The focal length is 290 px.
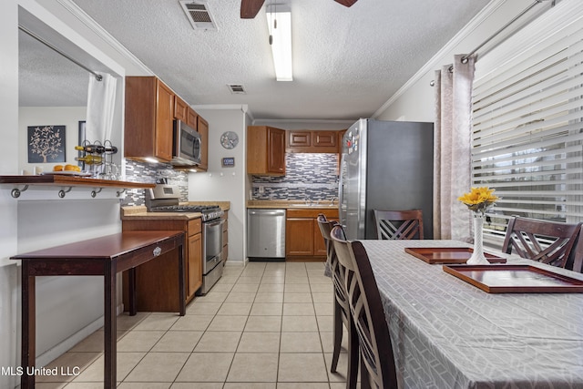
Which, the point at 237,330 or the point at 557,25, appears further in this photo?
the point at 237,330

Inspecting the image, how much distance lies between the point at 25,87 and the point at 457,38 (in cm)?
318

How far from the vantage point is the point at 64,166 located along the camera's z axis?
6.59 feet

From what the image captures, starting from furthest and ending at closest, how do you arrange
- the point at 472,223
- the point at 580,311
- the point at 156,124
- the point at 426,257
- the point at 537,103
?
the point at 156,124 > the point at 472,223 > the point at 537,103 > the point at 426,257 > the point at 580,311

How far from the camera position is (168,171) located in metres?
3.77

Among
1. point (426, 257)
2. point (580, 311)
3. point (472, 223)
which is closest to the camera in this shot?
point (580, 311)

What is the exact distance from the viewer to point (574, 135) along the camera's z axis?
158 centimetres

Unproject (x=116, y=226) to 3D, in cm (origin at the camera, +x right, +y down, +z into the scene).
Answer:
(-157, 29, 260)

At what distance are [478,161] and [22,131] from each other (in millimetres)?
3175

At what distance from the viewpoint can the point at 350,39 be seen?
252 cm

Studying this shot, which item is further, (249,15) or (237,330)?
(237,330)

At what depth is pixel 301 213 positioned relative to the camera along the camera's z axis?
185 inches

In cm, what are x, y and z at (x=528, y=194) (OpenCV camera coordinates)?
(153, 0, 187)

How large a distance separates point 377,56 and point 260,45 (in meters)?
1.14

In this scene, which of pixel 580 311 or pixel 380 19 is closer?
pixel 580 311

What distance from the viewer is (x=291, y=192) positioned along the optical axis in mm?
5340

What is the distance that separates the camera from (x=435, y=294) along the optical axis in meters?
0.95

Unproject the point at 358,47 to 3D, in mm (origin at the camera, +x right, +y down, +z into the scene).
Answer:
(614, -1345, 2664)

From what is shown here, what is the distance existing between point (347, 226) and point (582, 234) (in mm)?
2080

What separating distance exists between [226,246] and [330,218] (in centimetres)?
170

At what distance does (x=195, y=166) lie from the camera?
3.99 meters

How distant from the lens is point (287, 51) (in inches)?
102

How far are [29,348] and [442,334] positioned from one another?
204 cm
